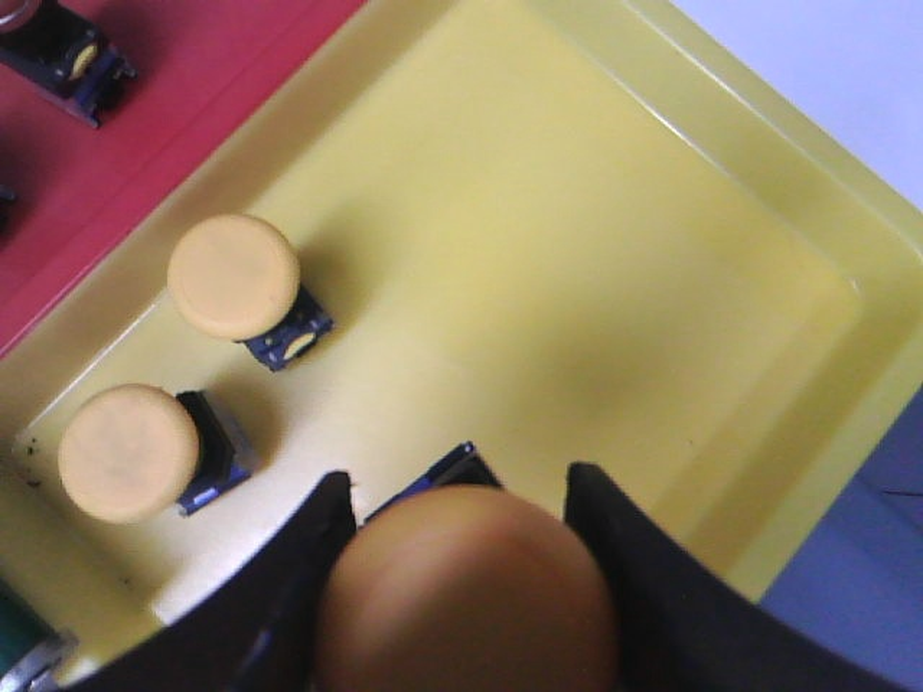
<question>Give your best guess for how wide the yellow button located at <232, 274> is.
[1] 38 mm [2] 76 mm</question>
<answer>[1]</answer>
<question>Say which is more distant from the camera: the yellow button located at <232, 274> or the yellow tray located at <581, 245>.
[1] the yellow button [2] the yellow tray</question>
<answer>[2]</answer>
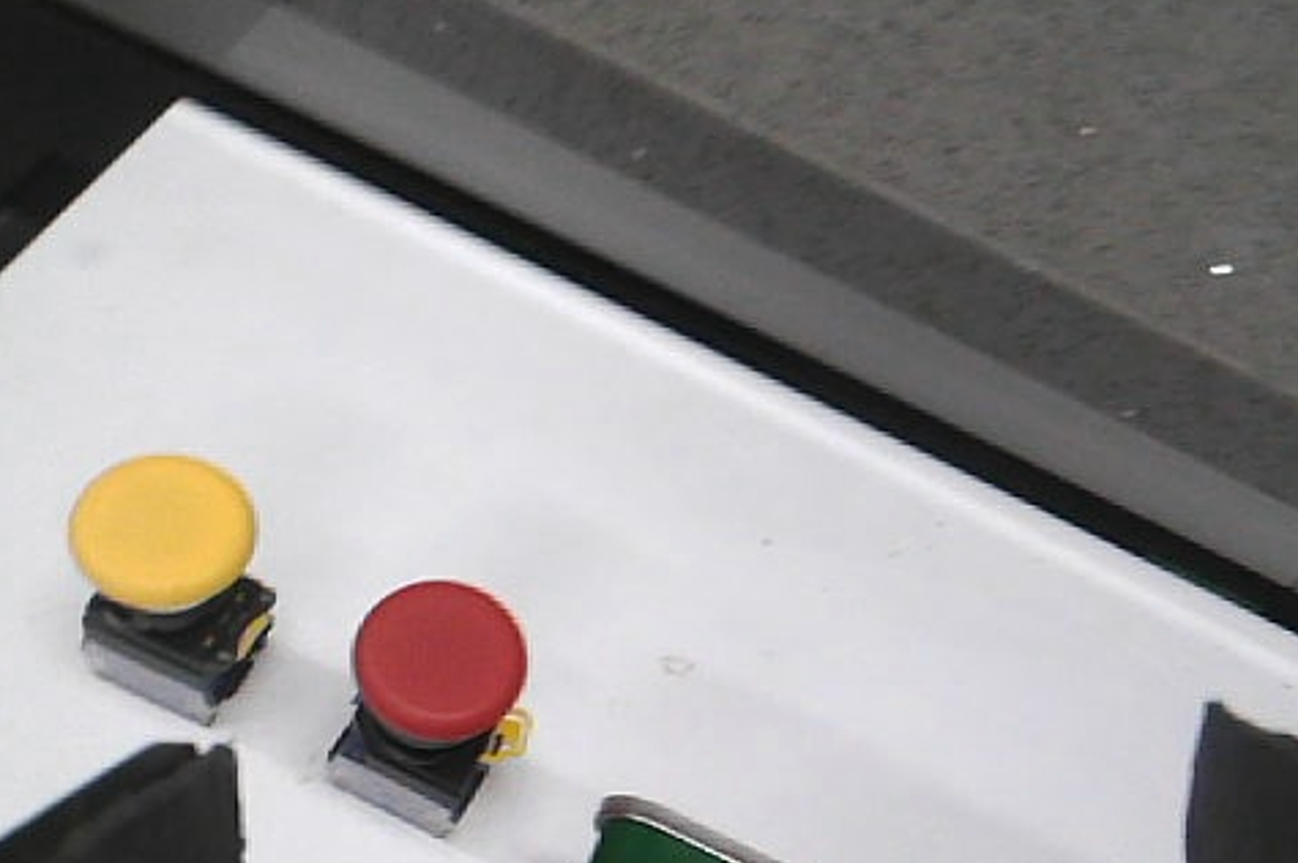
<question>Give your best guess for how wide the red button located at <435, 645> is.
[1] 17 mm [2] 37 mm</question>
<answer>[2]</answer>
